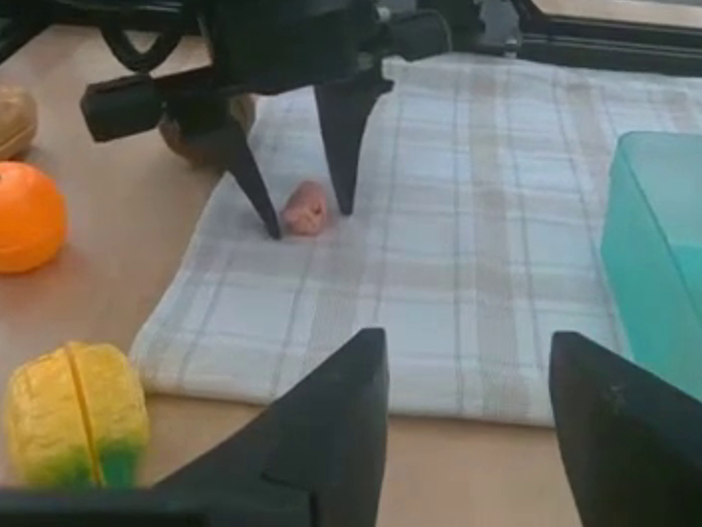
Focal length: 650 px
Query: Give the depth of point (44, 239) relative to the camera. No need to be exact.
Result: approx. 34 centimeters
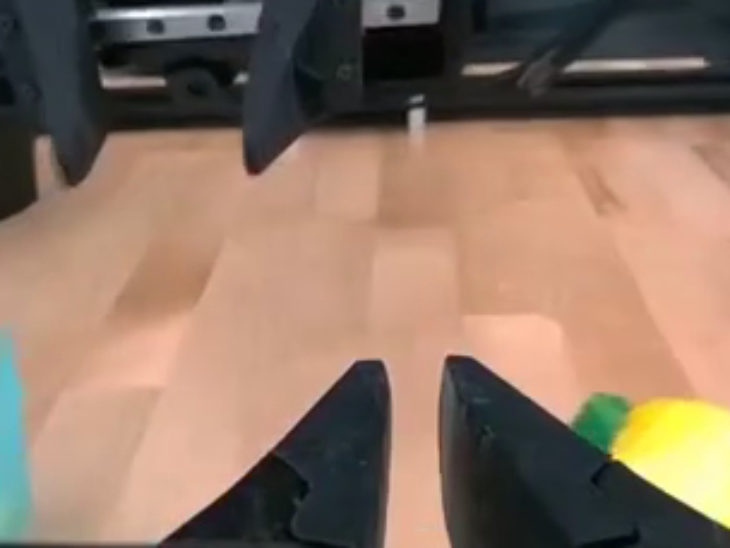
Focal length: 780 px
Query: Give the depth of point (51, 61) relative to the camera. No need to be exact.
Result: approx. 22 centimeters
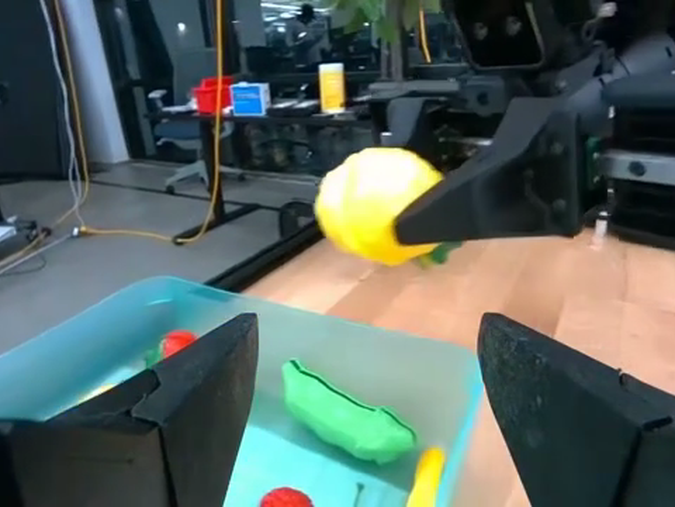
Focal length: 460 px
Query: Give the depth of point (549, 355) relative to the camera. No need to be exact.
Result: approx. 8 centimeters
